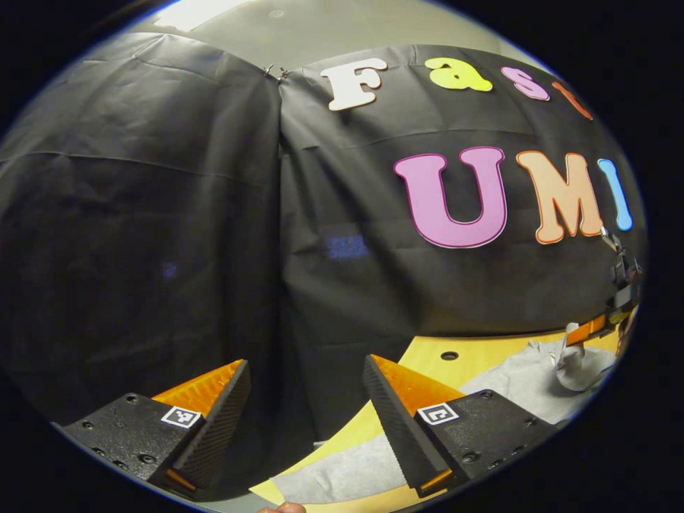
What's the length of the vector from the spot at pixel column 274, row 335 to the spot at pixel column 386, row 201? Give it in inches. Return JSON.
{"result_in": 22}
Estimate the distance between the camera and the spot at pixel column 386, row 201. Give it in inches. Return JSON.
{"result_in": 26}
Tell me which of the spot at pixel column 320, row 385 and the spot at pixel column 274, row 335 is more distant from the lens. Return JSON.
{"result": "spot at pixel column 320, row 385"}
Is the gap between the camera and the spot at pixel column 348, row 184 smaller than 20 inches? Return JSON.
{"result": false}
Between the spot at pixel column 348, row 184 and the spot at pixel column 352, row 239, what's the distance? Give it in inches. Return JSON.
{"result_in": 8}
